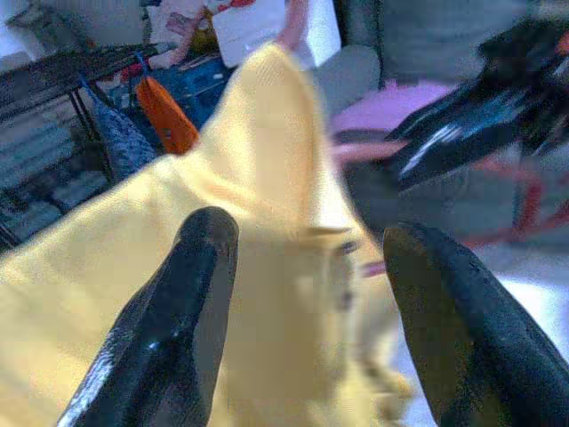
The front-to-back separation from the spot at (183, 313) back to the spot at (265, 106) is 9.1 cm.
The front-to-back separation from the spot at (201, 245) back to the spot at (392, 256) is 2.8 cm.
The distance between the lens and the spot at (443, 259) is 7.4 cm.
